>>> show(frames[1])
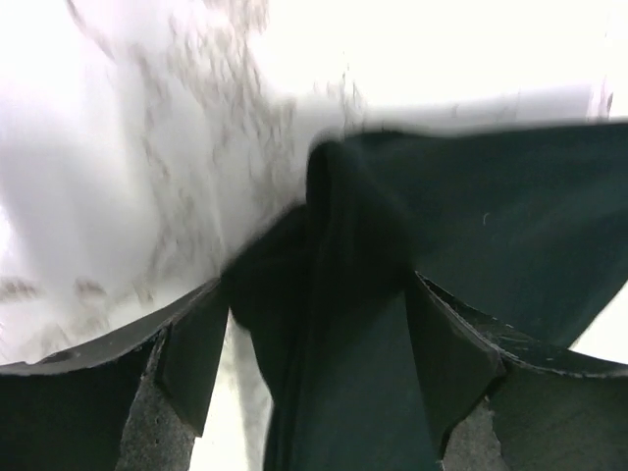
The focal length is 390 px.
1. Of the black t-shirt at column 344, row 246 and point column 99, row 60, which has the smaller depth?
Point column 99, row 60.
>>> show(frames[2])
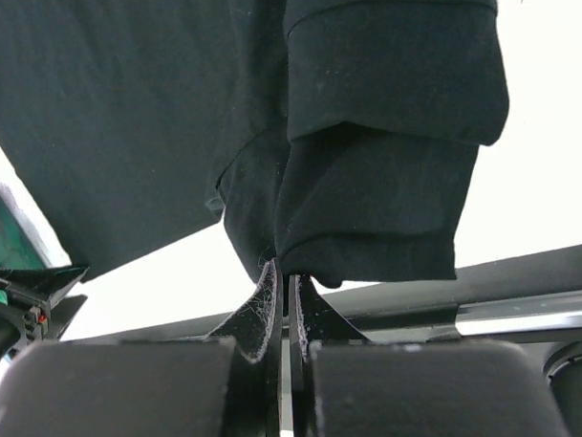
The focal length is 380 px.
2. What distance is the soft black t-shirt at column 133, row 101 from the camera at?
32 cm.
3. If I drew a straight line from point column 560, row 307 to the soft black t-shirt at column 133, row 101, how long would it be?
34 cm.
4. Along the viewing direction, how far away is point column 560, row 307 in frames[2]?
21 cm.
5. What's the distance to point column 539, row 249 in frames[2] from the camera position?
20 cm.
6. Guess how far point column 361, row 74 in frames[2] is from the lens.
14 cm.
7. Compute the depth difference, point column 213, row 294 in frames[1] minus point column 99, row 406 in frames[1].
6 cm.
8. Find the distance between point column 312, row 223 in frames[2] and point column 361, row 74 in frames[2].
6 cm.
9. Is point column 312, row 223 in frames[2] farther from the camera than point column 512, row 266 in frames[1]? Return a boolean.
False
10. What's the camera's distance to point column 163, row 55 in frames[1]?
12 cm.
